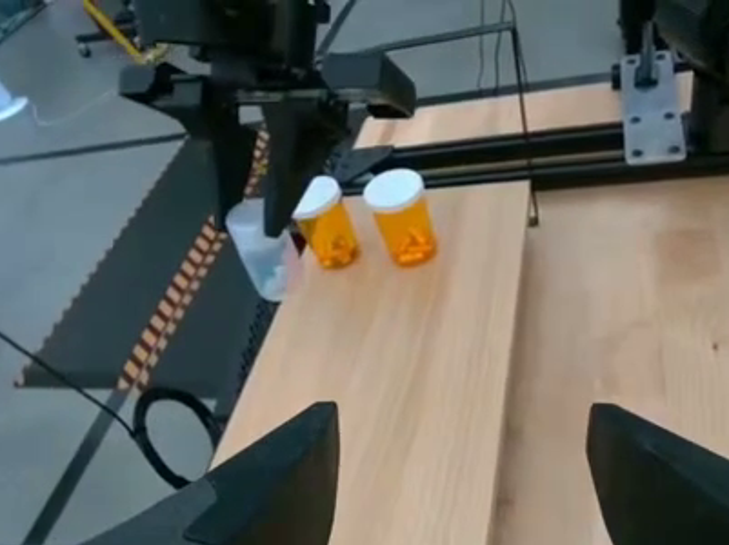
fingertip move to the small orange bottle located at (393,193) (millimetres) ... left 22 / up 4 / forward 348
